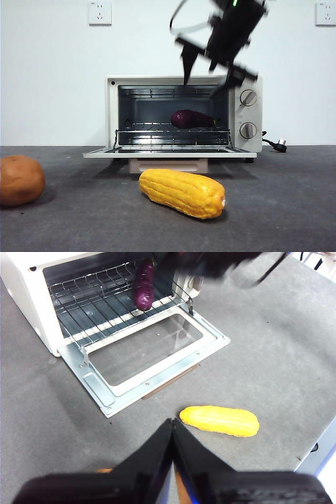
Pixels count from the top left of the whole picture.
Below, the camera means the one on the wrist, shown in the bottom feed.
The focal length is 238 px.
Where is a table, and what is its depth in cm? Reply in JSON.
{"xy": [273, 357], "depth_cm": 54.6}
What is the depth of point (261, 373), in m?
0.51
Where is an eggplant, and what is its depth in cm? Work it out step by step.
Location: (144, 286)
Edges: (133, 285), (153, 285)
Apparent size = 153 − 133 = 20 px
Actual size ≈ 4.0 cm
Depth = focal length × actual size ÷ apparent size = 238 × 4.0 ÷ 20 = 47.6 cm
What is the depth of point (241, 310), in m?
0.63
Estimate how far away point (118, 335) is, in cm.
45.9
